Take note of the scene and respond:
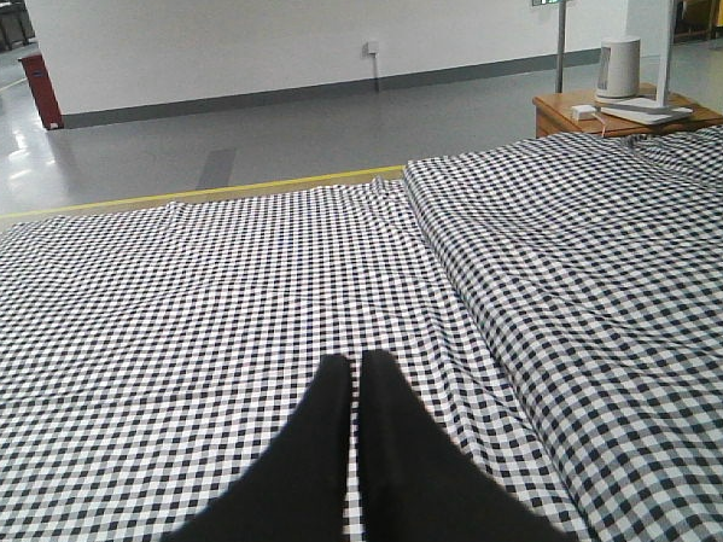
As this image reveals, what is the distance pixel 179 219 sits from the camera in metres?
1.417

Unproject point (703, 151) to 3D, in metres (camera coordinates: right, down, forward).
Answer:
(0.747, -0.262, 1.321)

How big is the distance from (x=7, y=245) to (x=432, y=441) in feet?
4.960

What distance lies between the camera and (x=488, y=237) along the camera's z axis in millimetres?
1013

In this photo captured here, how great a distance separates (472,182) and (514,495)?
0.744 m

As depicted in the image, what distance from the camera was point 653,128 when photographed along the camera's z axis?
165.3cm

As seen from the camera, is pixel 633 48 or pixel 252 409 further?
pixel 633 48

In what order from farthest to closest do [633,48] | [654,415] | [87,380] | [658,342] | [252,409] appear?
[633,48], [87,380], [252,409], [658,342], [654,415]

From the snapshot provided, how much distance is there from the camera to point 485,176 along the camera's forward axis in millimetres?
1258

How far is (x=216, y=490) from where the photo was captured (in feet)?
2.194

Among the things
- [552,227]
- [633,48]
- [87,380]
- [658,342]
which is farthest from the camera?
[633,48]

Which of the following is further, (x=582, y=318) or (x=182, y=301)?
(x=182, y=301)

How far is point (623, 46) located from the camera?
5.918 feet

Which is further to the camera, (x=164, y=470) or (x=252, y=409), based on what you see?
(x=252, y=409)

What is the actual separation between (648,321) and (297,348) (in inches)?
18.64

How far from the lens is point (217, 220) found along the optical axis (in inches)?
54.27

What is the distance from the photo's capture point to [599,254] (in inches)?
35.57

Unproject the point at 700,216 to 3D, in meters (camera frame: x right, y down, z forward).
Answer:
(0.530, -0.086, 0.948)

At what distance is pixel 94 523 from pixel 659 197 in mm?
964

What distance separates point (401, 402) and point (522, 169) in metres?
1.215

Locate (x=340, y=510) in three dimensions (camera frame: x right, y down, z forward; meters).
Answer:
(-0.003, 0.032, 0.082)

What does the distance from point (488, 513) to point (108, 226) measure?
1481 mm

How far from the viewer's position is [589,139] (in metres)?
1.350
